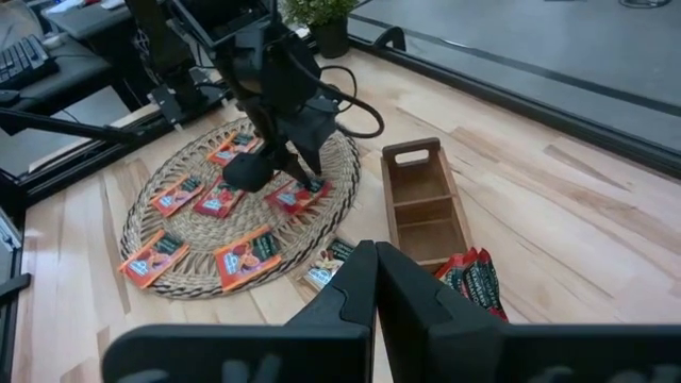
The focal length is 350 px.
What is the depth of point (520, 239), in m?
0.370
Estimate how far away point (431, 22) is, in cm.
281.6
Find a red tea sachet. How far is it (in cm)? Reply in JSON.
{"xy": [164, 250], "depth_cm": 46.8}
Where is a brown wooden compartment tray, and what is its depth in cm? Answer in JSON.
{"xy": [427, 216], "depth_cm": 39.0}
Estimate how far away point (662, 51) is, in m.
1.917
